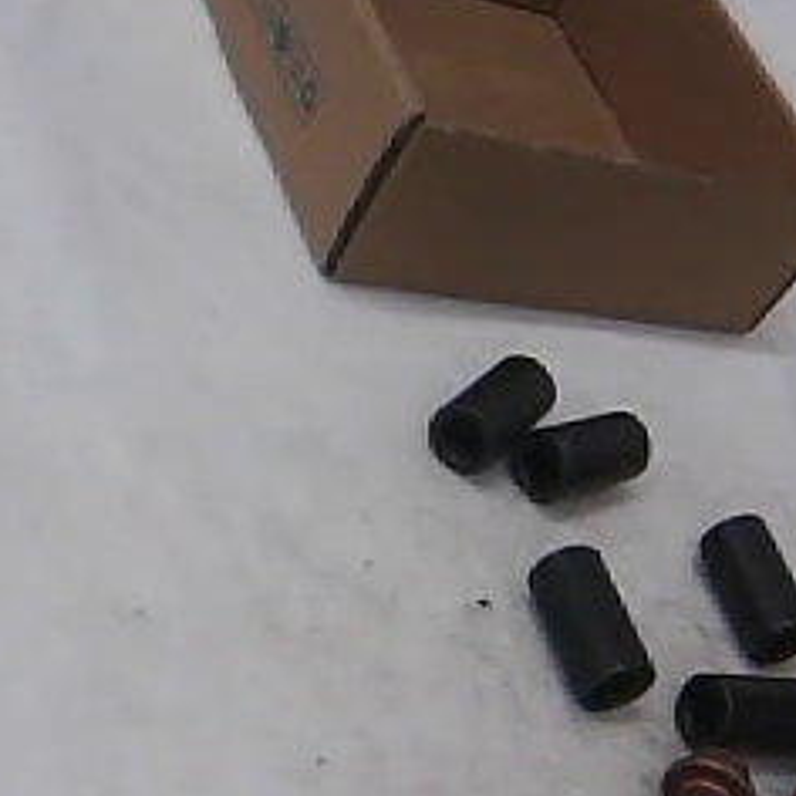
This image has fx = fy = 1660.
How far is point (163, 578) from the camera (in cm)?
32.2
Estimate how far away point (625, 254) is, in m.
0.439
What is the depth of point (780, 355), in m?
0.489
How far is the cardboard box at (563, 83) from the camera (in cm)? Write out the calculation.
Real size: about 16.1 cm
Edge pixels: (220, 39), (795, 114)
Size in pixels = sqrt((795 - 220)^2 + (114 - 39)^2) = 580 px
Depth = focal length * real size / size in pixels = 1660 * 16.1 / 580 = 46.1 cm
